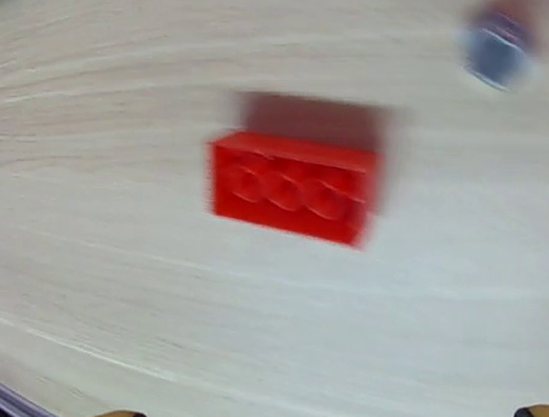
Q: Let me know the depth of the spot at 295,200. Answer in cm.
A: Its depth is about 19.1 cm.
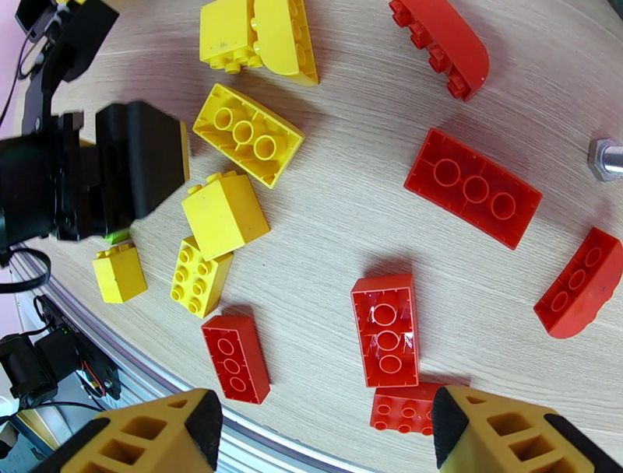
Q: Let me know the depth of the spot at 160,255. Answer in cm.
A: Its depth is about 23.4 cm.
